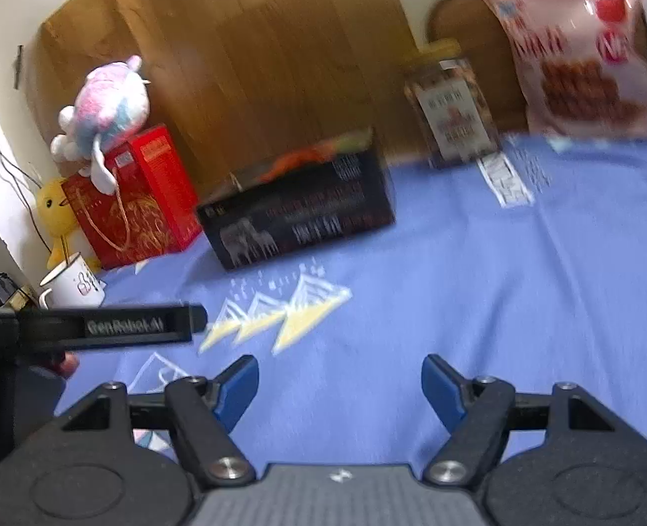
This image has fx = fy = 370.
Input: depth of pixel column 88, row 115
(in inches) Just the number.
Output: 17.0
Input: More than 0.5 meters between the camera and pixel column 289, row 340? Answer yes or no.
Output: No
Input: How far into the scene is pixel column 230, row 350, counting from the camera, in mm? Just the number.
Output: 288
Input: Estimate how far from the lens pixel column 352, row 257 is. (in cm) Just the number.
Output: 33.5
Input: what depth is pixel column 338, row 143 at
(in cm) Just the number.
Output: 44.9
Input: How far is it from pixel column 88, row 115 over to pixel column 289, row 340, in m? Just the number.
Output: 0.450
